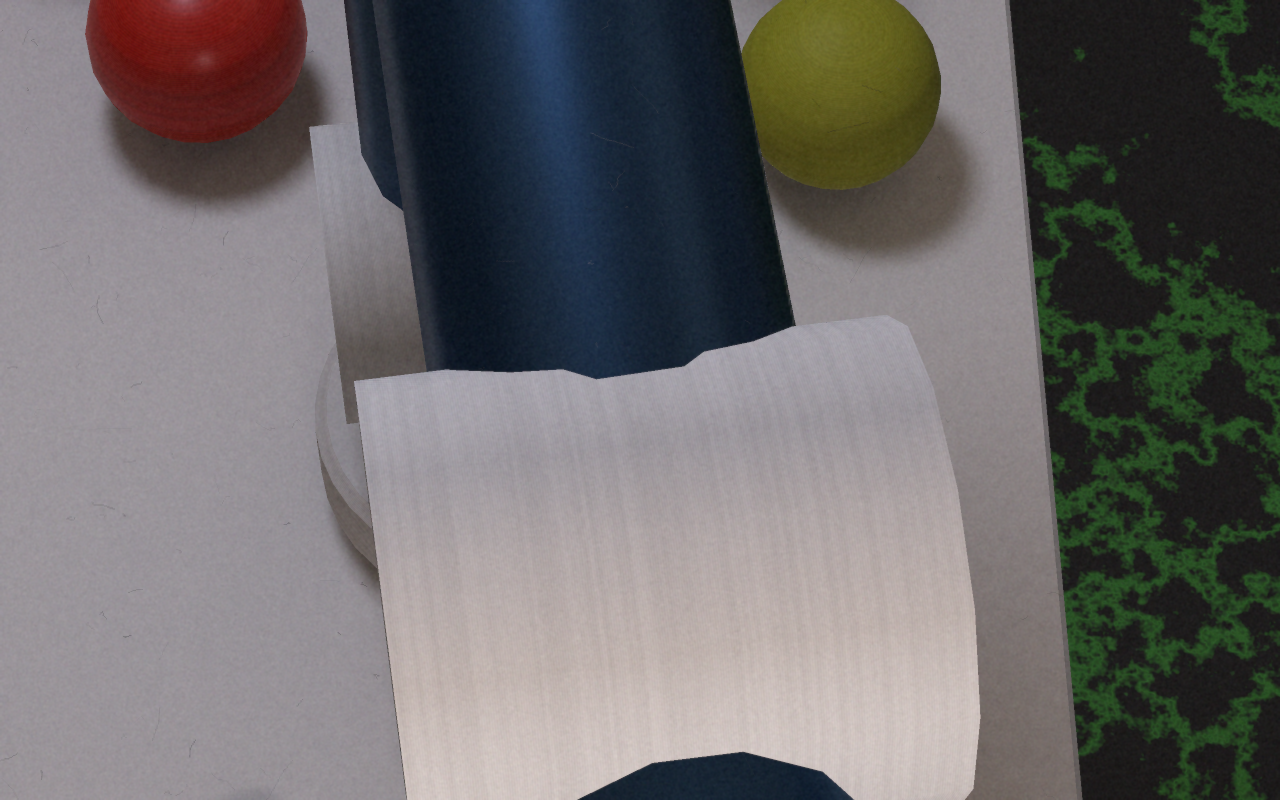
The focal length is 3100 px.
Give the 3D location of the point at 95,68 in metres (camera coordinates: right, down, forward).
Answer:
(-0.184, -0.112, 1.049)

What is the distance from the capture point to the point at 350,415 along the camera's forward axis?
2.952 feet

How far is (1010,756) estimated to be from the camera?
968 millimetres

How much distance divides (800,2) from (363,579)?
0.792 ft

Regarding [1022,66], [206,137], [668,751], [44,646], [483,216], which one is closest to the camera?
[668,751]

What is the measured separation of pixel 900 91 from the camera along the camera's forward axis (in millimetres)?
1025

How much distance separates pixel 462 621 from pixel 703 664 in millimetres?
40

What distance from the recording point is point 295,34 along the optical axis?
1049 millimetres

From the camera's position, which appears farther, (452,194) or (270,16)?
(270,16)

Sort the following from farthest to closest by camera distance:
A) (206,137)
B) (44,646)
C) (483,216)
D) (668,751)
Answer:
(206,137)
(44,646)
(483,216)
(668,751)

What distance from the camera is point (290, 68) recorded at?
1.051 meters

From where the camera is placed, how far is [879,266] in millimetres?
1059

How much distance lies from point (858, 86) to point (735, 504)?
53.0cm

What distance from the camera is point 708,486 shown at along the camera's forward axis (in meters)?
0.508

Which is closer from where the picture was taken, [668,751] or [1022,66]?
[668,751]

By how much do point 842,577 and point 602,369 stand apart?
56 mm

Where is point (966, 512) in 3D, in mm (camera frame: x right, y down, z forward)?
(107, 37, 1012)

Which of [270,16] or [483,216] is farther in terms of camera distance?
[270,16]

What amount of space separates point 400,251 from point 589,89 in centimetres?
32.6

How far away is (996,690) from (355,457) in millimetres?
216

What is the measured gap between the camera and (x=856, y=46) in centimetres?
102.1

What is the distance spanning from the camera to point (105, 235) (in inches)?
41.75

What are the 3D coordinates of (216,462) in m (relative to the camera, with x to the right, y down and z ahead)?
(-0.139, 0.021, 1.016)
